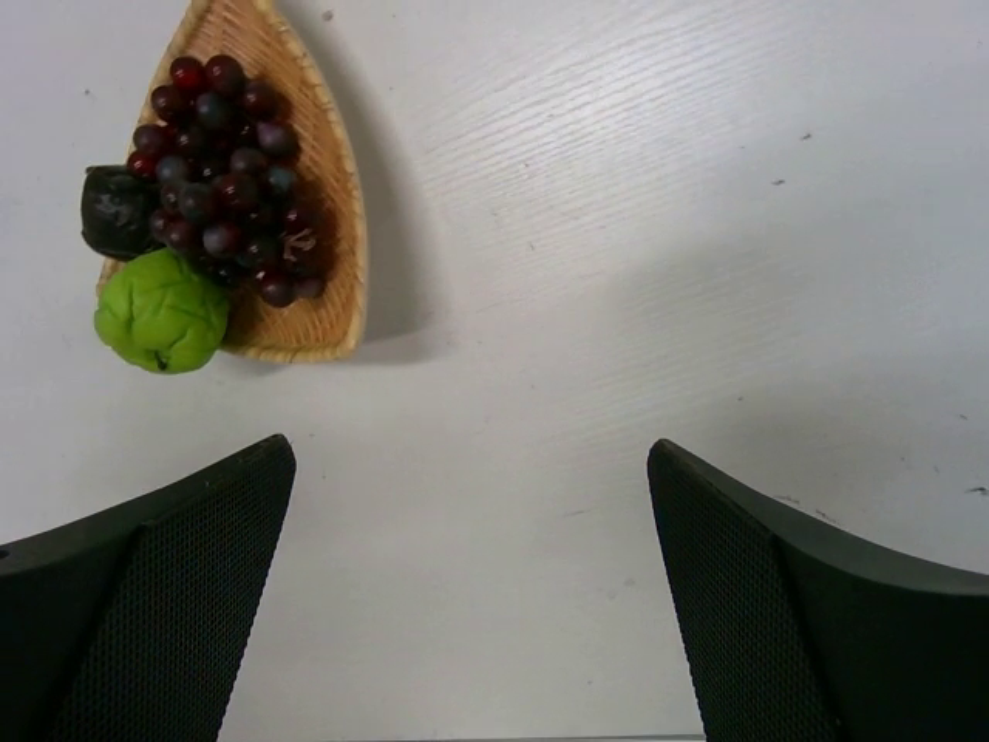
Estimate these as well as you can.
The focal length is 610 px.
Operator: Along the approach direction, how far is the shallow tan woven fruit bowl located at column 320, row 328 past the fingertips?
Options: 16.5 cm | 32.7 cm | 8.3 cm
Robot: 16.5 cm
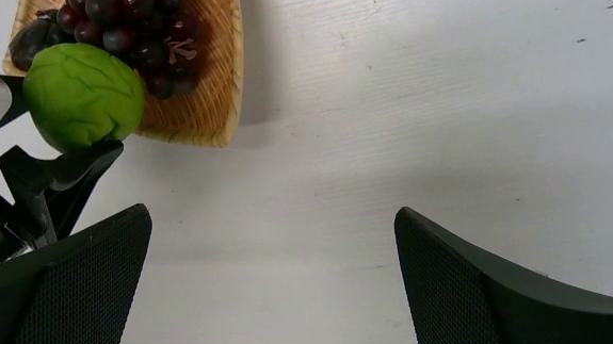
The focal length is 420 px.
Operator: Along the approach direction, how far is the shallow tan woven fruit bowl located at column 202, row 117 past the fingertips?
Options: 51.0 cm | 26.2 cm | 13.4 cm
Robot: 13.4 cm
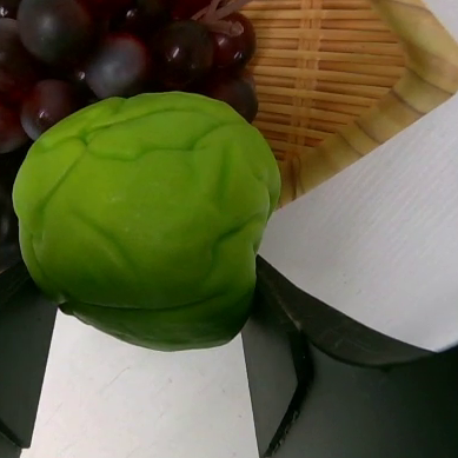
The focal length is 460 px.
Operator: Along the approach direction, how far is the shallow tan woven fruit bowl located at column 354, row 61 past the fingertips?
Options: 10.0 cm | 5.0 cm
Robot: 5.0 cm
